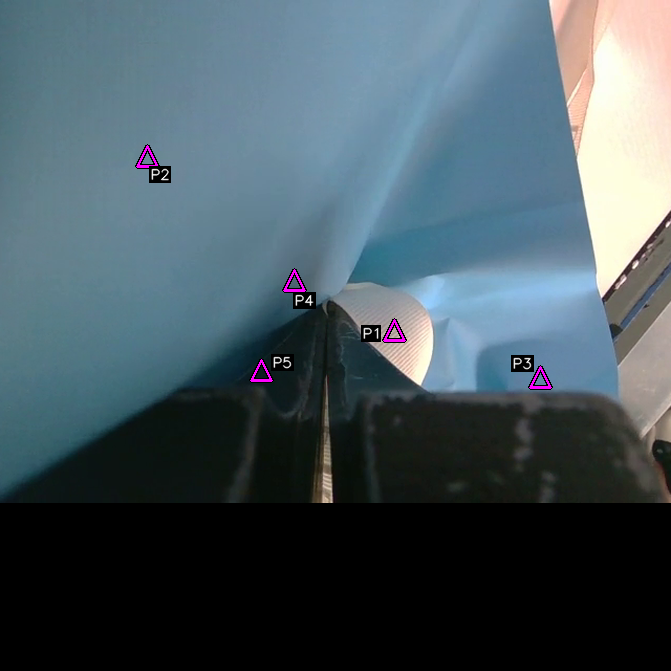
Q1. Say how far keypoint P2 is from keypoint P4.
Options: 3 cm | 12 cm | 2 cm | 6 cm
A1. 6 cm

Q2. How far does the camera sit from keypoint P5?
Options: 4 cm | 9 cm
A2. 9 cm

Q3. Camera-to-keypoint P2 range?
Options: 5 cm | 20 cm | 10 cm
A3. 10 cm

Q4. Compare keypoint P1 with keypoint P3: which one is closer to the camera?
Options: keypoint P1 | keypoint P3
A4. keypoint P1

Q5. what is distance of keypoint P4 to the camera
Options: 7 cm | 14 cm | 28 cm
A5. 14 cm

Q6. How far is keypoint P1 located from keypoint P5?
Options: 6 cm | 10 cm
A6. 6 cm

